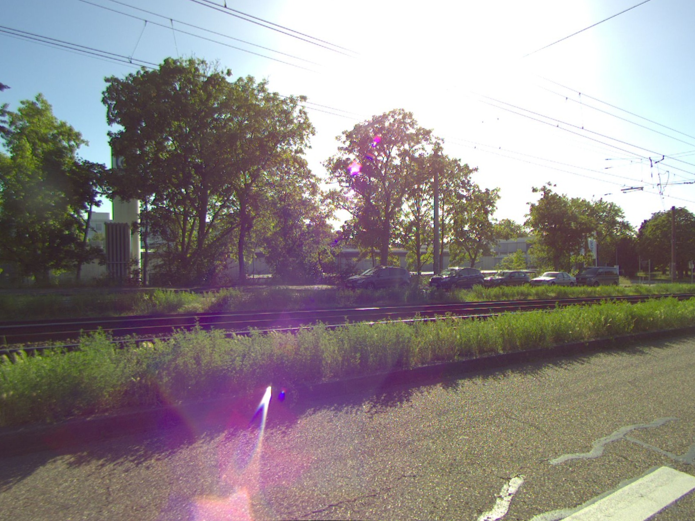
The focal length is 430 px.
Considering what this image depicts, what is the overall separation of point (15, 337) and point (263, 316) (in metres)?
4.95

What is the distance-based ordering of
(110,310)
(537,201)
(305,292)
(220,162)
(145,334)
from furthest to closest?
(537,201) > (220,162) > (305,292) > (110,310) > (145,334)

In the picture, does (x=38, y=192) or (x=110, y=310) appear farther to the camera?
(x=38, y=192)

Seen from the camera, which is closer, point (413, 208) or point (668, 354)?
point (668, 354)

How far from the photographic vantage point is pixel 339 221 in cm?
3891

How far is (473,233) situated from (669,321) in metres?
34.3

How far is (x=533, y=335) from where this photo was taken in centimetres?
764

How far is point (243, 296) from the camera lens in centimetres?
1343

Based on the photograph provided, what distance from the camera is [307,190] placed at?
30199 mm

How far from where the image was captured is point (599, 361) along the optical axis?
6.74m

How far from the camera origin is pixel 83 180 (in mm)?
22228

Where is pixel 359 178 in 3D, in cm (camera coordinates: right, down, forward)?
(84, -585, 3193)

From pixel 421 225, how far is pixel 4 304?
1344 inches

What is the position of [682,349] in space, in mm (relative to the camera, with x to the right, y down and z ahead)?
(6020, 1541, 8039)

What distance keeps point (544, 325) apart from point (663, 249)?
290ft

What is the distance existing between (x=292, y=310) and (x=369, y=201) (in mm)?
22243

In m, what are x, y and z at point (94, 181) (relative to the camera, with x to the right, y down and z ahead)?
(-13.69, -4.10, 22.43)

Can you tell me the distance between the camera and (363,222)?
121 feet

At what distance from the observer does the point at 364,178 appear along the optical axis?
31.6 meters

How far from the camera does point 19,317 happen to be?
8689 millimetres

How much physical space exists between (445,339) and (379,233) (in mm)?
29869

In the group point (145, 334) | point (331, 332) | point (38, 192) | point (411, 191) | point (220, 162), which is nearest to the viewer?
point (331, 332)

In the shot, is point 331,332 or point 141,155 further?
point 141,155
